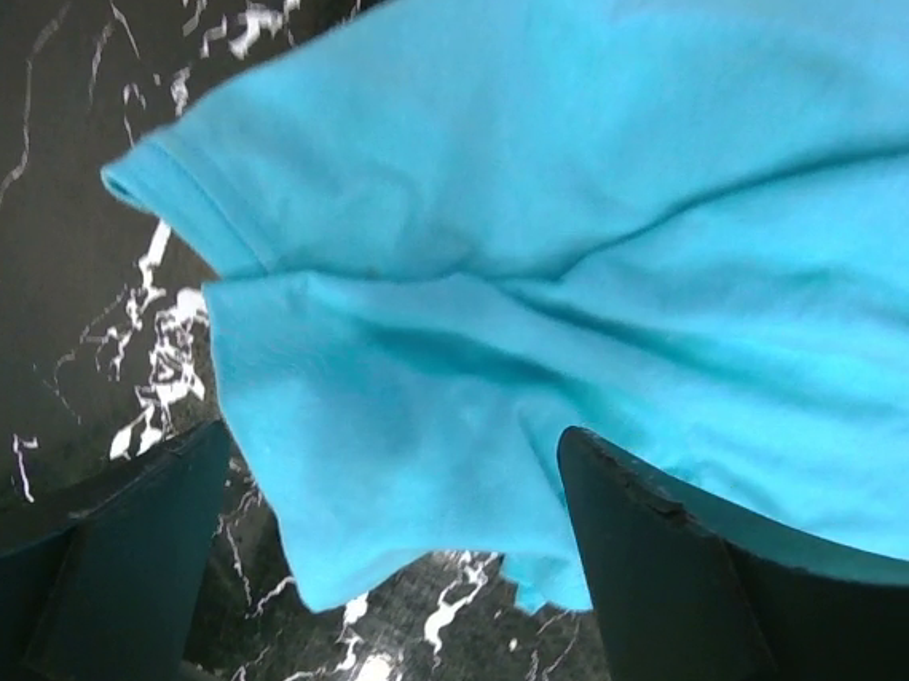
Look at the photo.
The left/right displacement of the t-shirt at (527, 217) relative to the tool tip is 4 cm to the right.
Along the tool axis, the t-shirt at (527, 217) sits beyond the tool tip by 8 cm.
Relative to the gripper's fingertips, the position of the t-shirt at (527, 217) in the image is higher.
